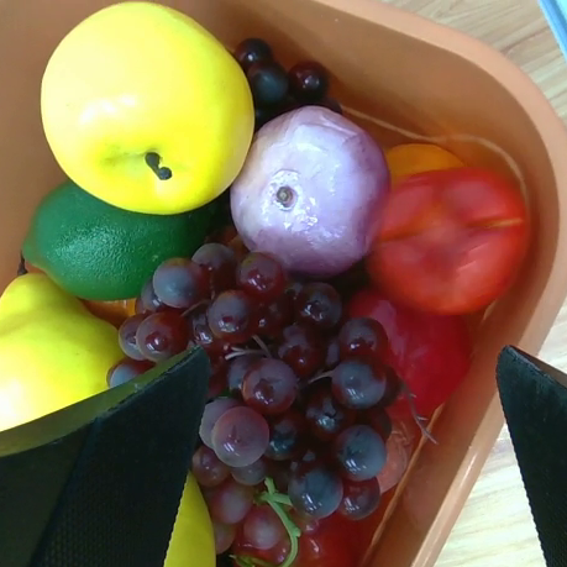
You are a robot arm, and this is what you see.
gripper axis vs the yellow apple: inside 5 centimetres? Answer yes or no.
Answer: no
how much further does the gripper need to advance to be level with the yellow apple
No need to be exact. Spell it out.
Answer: seven centimetres
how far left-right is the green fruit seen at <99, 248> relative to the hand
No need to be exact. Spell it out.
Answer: left twelve centimetres
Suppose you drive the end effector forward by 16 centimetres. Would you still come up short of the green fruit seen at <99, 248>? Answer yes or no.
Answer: no
